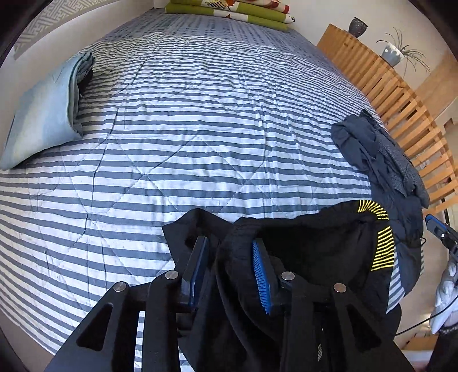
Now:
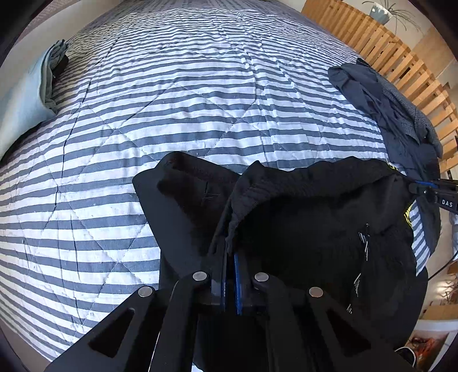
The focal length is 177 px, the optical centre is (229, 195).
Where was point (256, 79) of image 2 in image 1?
[266, 139]
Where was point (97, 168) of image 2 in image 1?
[127, 207]
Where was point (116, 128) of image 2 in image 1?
[145, 173]
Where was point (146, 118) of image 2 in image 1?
[171, 169]
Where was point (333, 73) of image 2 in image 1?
[336, 130]
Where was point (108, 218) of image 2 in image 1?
[139, 252]
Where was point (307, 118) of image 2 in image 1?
[303, 180]
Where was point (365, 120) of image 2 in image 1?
[357, 177]
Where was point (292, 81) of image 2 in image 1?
[297, 142]
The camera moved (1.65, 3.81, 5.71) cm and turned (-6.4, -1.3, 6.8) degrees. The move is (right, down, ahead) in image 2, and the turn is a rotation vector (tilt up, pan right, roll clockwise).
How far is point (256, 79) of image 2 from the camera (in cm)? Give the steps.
Match in image 1: (266, 139)
Lens distortion: too large to triangulate
Depth ≈ 22.3 cm
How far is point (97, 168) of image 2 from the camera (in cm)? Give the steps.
Match in image 1: (127, 207)
Lens distortion: too large to triangulate
Depth ≈ 15.0 cm
